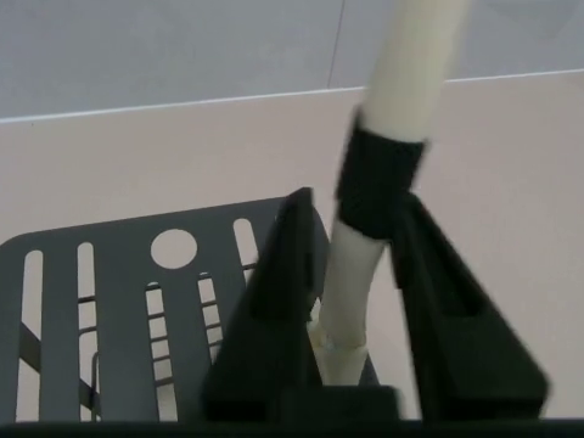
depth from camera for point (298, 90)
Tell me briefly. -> Estimated at 22.3 in.
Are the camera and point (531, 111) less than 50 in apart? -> Yes
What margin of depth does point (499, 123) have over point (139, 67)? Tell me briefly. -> 4.5 in more distance.
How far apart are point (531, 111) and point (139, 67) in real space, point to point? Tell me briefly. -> Best guess: 23.2 in.
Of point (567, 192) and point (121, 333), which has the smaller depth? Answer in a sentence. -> I'd say point (121, 333).
